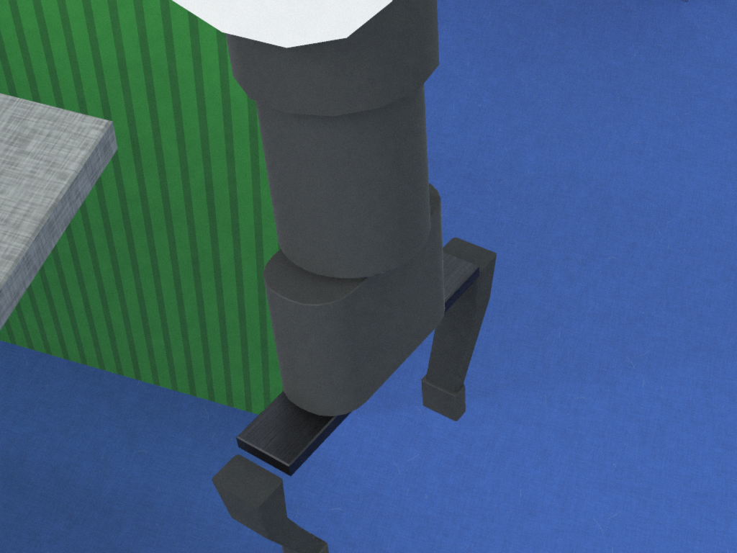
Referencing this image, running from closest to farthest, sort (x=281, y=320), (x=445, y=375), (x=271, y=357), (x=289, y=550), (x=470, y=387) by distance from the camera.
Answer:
1. (x=281, y=320)
2. (x=289, y=550)
3. (x=445, y=375)
4. (x=271, y=357)
5. (x=470, y=387)

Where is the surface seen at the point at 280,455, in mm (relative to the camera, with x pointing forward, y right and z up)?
(376, -29, -59)

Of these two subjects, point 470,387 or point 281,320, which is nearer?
point 281,320

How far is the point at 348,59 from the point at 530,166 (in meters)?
1.746

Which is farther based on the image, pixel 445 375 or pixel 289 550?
pixel 445 375

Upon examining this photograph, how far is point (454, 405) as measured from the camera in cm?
47.8

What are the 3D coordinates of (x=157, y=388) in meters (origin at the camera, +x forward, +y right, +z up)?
(1.689, -0.312, -0.166)

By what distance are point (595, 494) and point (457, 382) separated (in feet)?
3.926

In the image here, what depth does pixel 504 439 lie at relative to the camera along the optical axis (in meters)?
1.657

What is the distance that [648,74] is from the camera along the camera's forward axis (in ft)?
7.179

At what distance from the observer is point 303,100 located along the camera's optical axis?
12.18 inches

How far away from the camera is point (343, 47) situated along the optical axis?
0.977 feet

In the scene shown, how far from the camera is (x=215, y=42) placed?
45.03 inches

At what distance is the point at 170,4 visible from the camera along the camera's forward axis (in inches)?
44.27

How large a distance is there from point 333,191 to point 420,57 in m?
0.048

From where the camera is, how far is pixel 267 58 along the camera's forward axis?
12.02 inches

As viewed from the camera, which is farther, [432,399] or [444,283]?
[432,399]

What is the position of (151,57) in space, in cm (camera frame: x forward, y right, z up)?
(118.7, -22.6, 22.8)

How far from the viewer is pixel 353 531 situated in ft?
5.102

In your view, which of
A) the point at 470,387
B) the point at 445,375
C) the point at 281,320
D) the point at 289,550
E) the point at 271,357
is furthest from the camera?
the point at 470,387

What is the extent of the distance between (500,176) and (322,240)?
1676 mm

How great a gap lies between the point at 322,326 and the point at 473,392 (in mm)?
1368
